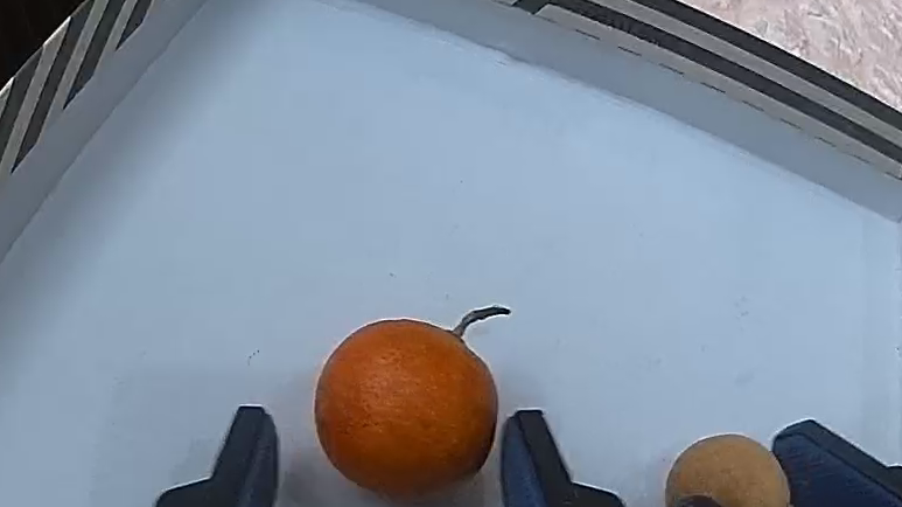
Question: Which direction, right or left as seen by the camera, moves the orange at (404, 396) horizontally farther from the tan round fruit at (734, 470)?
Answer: left

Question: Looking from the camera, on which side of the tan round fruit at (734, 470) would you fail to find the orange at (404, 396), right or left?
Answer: right

